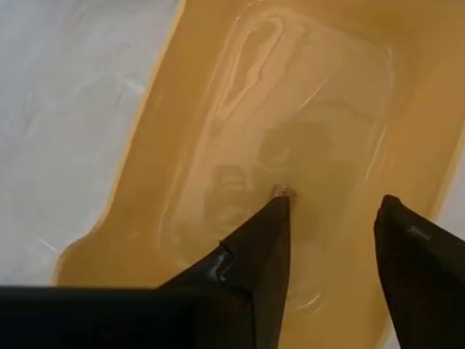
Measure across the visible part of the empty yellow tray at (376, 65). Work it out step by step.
Real span ≈ 10.7 cm
Edge pixels: (152, 78), (449, 186)
Span in the image = √((449 - 152)² + (186 - 78)²) = 316 px
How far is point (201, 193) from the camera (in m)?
0.172
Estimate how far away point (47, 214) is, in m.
0.181
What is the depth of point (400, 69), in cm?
16.7
